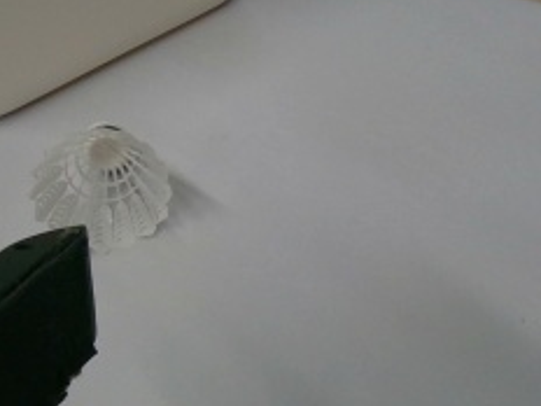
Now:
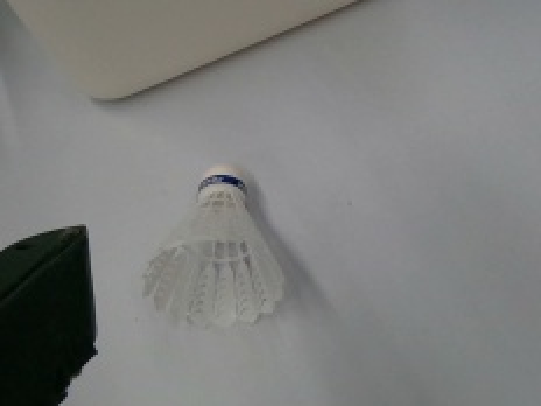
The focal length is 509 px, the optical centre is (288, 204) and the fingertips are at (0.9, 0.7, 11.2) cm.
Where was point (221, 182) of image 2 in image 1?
[101, 131]
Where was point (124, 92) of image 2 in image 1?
[0, 110]
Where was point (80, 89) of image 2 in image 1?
out of view
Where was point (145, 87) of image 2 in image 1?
[20, 105]
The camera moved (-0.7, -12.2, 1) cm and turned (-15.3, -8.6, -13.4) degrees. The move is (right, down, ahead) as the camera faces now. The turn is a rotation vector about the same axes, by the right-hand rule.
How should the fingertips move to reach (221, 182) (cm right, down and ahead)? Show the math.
In image 1: (101, 131)
Lens distortion: small
Corrected for the turn = (101, 131) rotated by (15.3, 8.6, 13.4) degrees = (210, -45)
Parallax in y = -45 - 182 = -227 px
Pixels from centre = -45 - 204 = -249 px
Depth = (focal length * move down - pixels from centre * move ahead) / parallax = (509 * (-12.2) - (-249) * 1) / (-227) = (-6209.8 - (-249)) / (-227) = -5960.8 / (-227) = 26.3 cm
Right of the camera = (x - centre x) * depth / focal length = (221 - 288) * 26.3 / 509 = -3.5 cm
Down from the camera = (y - centre y) * depth / focal length = (182 - 204) * 26.3 / 509 = -1.1 cm
Offset = (right, down, depth) - fingertips = (-3.5, -1.1, 26.3) - (0.9, 0.7, 11.2) = (-4.4, -1.8, 15.1) cm
If I closed now, would that point be between the fingertips? no
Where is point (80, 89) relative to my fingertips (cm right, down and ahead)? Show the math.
In image 1: out of view, so can't triangulate
Depth ≈ 30.6 cm
Right of the camera = (x - centre x) * depth / focal length = (80 - 288) * 30.6 / 509 = -12.5 cm
Down from the camera = (y - centre y) * depth / focal length = (89 - 204) * 30.6 / 509 = -6.9 cm
Offset = (right, down, depth) - fingertips = (-12.5, -6.9, 30.6) - (0.9, 0.7, 11.2) = (-13.4, -7.6, 19.4) cm
If I closed now, would that point be between the fingertips? no
